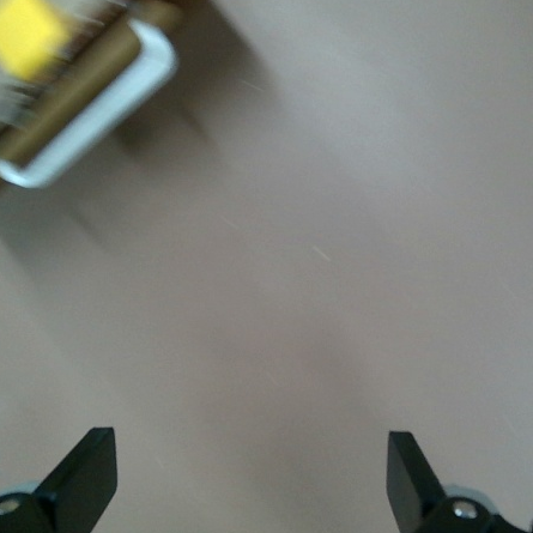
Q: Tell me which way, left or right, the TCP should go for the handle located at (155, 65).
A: Left.
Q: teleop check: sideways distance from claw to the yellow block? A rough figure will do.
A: Left: 19 centimetres.
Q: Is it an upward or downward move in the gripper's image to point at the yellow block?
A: Up.
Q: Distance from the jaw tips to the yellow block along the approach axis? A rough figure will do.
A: Roughly 21 centimetres.
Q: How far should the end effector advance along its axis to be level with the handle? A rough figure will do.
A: Roughly 23 centimetres.
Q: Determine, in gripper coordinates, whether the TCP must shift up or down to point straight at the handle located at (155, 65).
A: Up.
